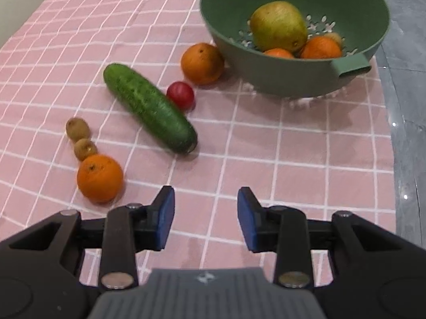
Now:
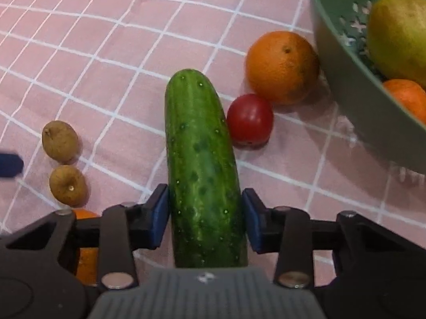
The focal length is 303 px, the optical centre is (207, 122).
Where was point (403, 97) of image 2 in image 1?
[273, 55]
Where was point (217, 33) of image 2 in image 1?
[165, 57]
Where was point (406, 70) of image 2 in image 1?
[274, 44]
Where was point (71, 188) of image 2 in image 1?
[89, 149]
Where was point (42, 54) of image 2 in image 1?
[53, 90]
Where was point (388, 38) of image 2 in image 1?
[259, 30]
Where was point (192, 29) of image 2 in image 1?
[150, 58]
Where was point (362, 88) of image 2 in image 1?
[231, 50]
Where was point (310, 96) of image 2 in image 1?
[224, 77]
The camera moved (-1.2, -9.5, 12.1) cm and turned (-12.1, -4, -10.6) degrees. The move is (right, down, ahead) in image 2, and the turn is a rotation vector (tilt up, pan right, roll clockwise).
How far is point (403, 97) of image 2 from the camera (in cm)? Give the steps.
Same point in image 1: (273, 55)
Lens distortion: too large to triangulate
Estimated depth ≈ 14.8 cm
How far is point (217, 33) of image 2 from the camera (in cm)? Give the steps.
Same point in image 1: (165, 57)
Lens distortion: small
With the camera's turn undone = (165, 57) rotated by (12.1, 4, 10.6) degrees = (204, -19)
Disparity in y = -19 − 33 = -52 px
Pixels from centre = -19 − 122 = -141 px
Depth = (focal length × move down − pixels from centre × move ahead) / disparity = (303 × (-9.5) − (-141) × 12.1) / (-52) = (-2878.5 − (-1706.1)) / (-52) = -1172.4 / (-52) = 22.5 cm
